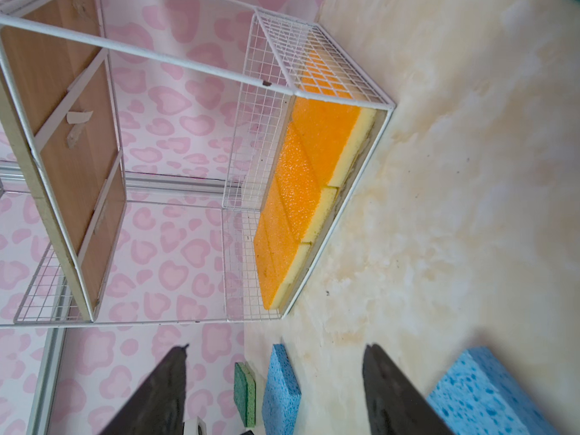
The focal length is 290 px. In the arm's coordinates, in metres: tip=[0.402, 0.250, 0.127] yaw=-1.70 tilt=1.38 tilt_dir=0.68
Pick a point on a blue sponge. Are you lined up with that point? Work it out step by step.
Blue sponge: pixel (281, 393)
Where the gripper would land if lowered vertically: (523, 342)
Error right in the image ≈ -0.286 m
Error up in the image ≈ -0.099 m
Image right, in the arm's axes = (cos(yaw), sin(yaw)) = (cos(-1.70), sin(-1.70)) = (-0.129, -0.992)
Image up, in the arm's axes = (-sin(yaw), cos(yaw)) = (0.992, -0.129)
Move = error right * image right + error up * image up = -0.286 * (-0.129, -0.992) + (-0.099) * (0.992, -0.129) = (-0.061, 0.296) m
Goal = tip + move = (0.402, 0.250) + (-0.061, 0.296) = (0.341, 0.546) m
Distance to move = sqrt((-0.061)^2 + 0.296^2) = 0.302 m
Lined up (within 0.02 m)? 0.302 >= 0.02, so no
